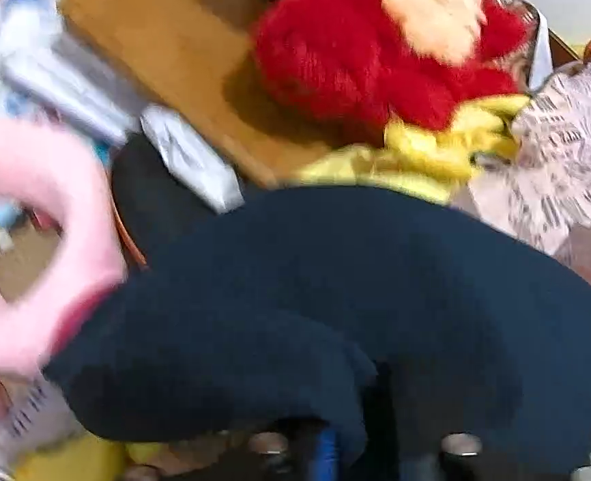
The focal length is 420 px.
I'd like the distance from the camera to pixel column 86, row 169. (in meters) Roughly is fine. 0.27 m
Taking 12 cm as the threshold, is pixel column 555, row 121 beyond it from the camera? yes
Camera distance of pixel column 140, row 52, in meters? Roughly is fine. 0.30 m
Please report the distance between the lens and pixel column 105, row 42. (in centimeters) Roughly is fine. 30 cm
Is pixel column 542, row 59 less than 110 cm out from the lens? yes
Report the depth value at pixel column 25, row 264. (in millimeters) 280 mm
